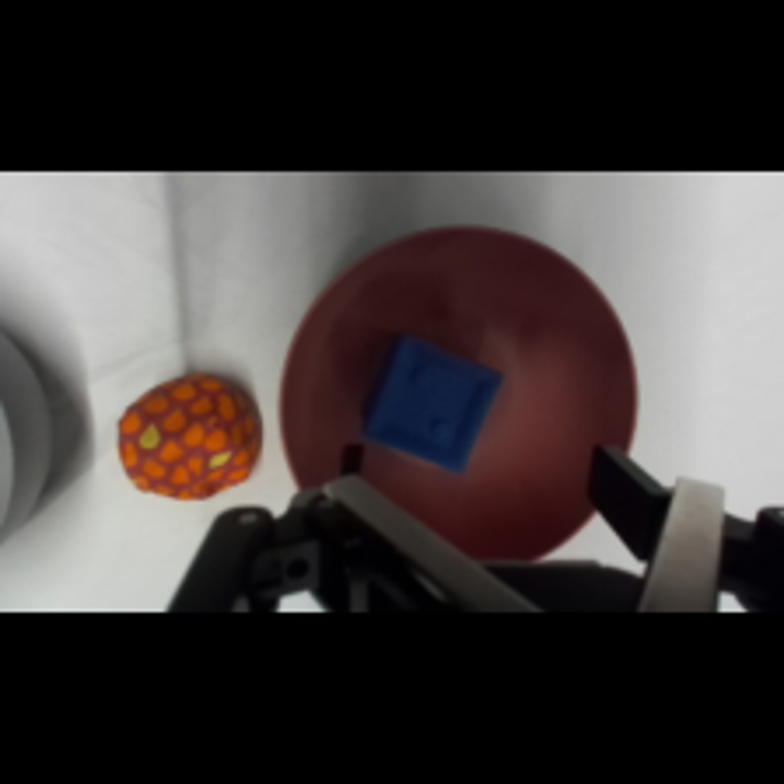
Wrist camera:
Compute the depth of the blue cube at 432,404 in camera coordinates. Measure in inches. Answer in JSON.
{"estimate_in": 8.6}

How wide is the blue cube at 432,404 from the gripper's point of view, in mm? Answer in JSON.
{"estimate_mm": 57}

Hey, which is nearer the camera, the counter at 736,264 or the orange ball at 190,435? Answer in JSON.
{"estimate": "orange ball"}

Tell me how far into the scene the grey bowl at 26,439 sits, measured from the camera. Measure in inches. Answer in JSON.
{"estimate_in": 8.2}

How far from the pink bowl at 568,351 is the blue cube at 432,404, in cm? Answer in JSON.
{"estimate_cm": 8.1}

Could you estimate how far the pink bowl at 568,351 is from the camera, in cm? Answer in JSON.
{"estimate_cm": 23.0}

